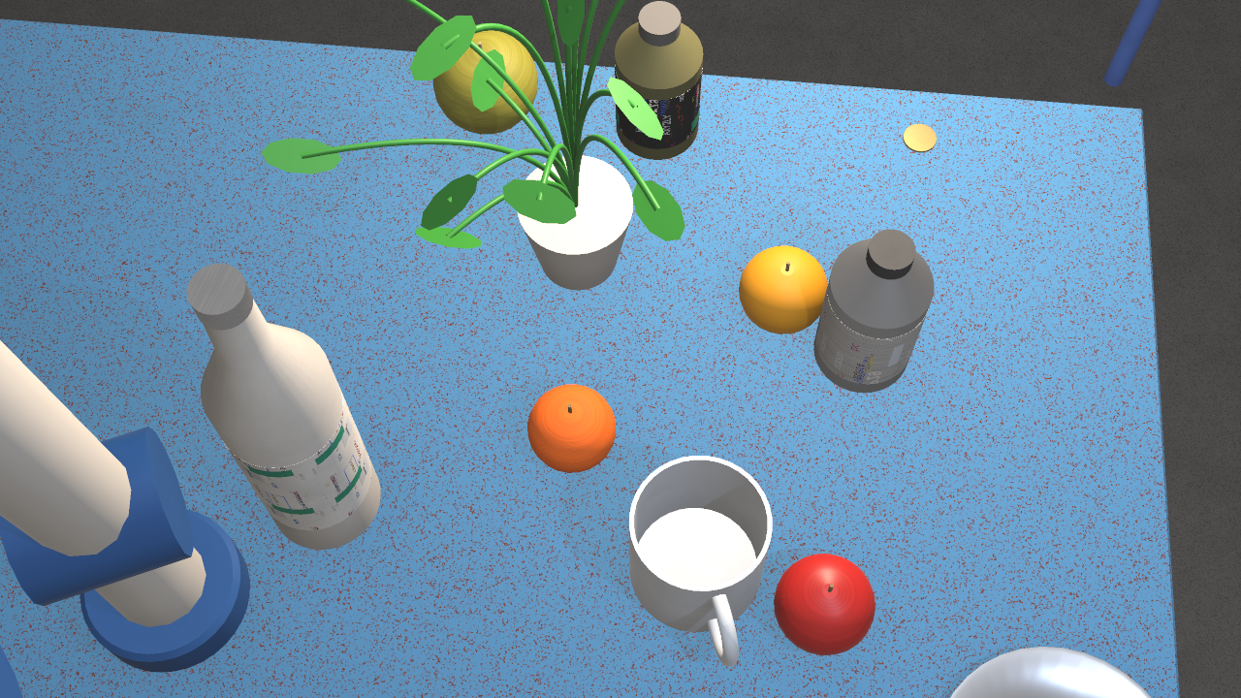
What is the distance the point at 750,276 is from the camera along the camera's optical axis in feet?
3.432

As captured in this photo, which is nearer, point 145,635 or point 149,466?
point 149,466

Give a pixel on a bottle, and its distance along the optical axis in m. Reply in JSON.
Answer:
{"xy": [873, 312], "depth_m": 0.965}

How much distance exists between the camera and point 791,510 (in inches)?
40.16

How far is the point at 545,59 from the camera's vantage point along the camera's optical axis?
7.522 ft

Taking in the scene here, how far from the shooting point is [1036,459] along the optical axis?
3.397 ft

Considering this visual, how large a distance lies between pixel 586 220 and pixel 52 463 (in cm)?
43.6

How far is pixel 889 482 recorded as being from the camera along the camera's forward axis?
102.9 cm

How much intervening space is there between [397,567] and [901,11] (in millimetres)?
1603

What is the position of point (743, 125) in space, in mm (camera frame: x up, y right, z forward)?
(175, 96, 1162)

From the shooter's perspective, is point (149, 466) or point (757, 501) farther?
point (757, 501)

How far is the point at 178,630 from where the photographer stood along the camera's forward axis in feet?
3.117

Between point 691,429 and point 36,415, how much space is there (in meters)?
0.487

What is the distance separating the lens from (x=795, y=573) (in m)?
0.947

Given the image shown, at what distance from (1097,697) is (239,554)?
56.9 cm

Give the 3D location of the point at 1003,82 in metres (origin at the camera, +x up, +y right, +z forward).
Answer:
(0.407, 0.587, 2.266)

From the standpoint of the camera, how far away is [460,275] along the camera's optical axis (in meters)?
1.104

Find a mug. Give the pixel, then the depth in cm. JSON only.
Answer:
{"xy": [699, 546], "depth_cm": 100.5}

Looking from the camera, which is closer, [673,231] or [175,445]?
[673,231]
